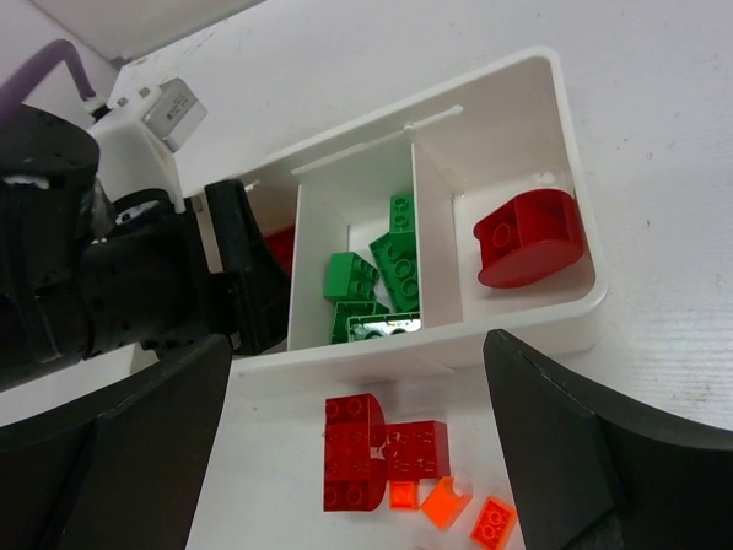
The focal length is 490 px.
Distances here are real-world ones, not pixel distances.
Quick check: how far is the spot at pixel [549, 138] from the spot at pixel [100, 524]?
approximately 26.6 cm

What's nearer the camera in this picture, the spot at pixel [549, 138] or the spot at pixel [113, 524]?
the spot at pixel [113, 524]

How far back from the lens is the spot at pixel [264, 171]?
approximately 33.2 cm

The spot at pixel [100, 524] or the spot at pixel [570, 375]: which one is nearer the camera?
the spot at pixel [100, 524]

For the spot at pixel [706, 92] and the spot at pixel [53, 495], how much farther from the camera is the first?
approximately 21.2 cm

